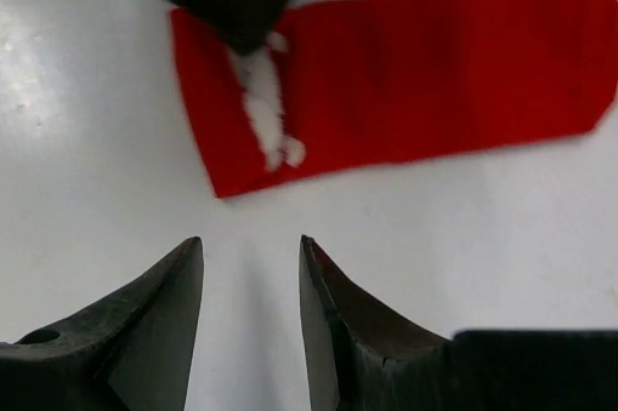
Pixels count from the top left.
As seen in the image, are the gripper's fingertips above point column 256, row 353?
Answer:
Yes.
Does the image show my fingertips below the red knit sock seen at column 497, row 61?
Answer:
Yes.
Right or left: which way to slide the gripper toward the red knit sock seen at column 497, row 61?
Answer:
From what I can see, right.
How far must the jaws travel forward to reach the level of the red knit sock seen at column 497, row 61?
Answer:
Something like 11.8 centimeters.
